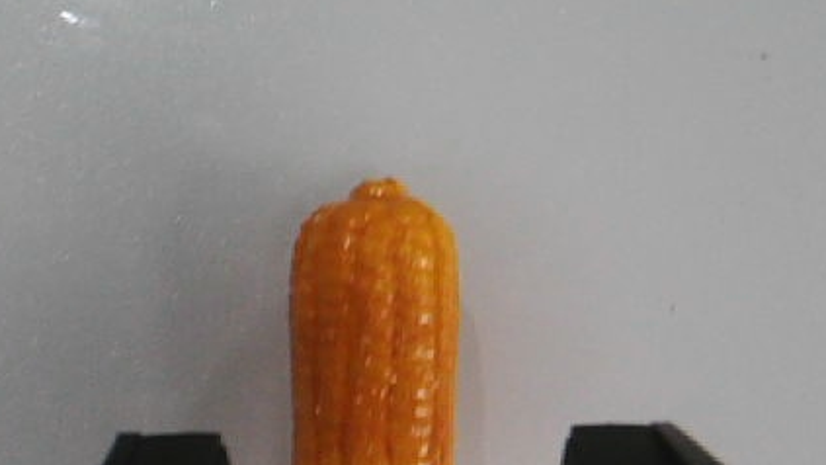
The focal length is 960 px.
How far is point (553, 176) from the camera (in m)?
0.287
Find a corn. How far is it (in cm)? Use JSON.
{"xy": [373, 282], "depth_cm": 23.0}
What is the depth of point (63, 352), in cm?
26.8
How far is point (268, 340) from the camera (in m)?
0.272
